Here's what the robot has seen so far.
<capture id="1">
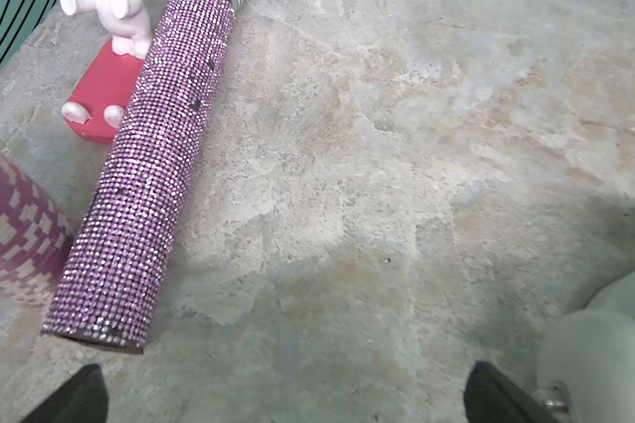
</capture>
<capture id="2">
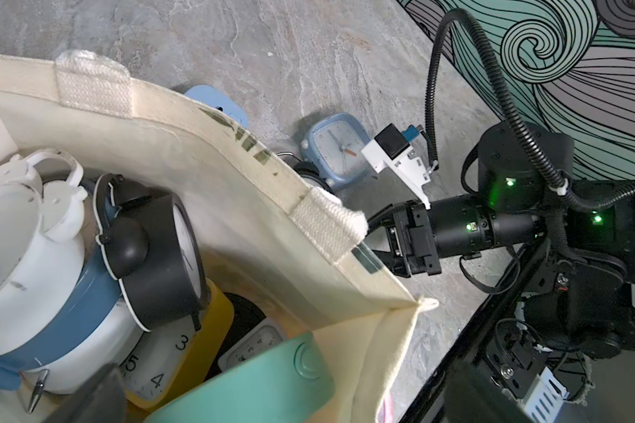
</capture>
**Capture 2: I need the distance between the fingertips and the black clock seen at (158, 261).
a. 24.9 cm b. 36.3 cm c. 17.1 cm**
c. 17.1 cm

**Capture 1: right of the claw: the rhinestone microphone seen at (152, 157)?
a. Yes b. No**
b. No

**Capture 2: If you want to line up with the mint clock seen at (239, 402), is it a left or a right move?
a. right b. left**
b. left

